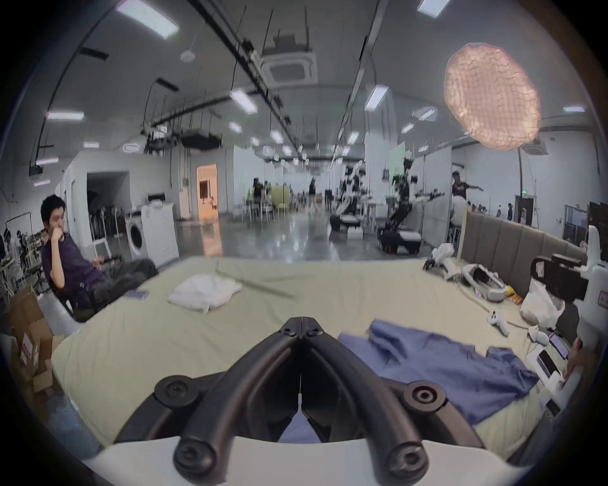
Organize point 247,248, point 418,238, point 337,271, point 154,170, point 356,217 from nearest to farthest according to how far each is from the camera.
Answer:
point 337,271
point 418,238
point 247,248
point 356,217
point 154,170

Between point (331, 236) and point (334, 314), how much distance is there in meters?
3.092

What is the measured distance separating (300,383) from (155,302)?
75.8cm

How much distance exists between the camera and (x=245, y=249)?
2.898m

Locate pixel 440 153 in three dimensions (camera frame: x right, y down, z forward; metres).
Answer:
(2.244, -1.481, 2.148)

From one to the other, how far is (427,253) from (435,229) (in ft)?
1.742

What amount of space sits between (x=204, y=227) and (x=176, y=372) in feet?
17.338

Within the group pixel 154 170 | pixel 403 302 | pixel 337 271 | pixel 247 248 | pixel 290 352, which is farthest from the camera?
pixel 154 170

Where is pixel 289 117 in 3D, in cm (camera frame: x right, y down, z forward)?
(-57.1, -493.5, 588.2)

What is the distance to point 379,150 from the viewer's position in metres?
5.088

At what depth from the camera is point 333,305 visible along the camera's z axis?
23.62 inches

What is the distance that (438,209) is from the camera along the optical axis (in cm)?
245.4

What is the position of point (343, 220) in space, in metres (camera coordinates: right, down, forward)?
(0.854, -0.517, 3.829)

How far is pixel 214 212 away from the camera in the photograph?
252.54 inches

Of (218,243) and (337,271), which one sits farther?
(218,243)

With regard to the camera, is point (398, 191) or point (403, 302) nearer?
point (403, 302)

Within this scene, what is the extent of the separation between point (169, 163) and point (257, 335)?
309.05 inches

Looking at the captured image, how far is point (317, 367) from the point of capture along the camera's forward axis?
75mm

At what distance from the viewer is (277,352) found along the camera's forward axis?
75 mm

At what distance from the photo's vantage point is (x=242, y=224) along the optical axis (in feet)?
15.971

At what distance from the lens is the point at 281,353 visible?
2.99 inches

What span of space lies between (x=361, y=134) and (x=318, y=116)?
1.806 metres

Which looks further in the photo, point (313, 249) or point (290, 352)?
point (313, 249)
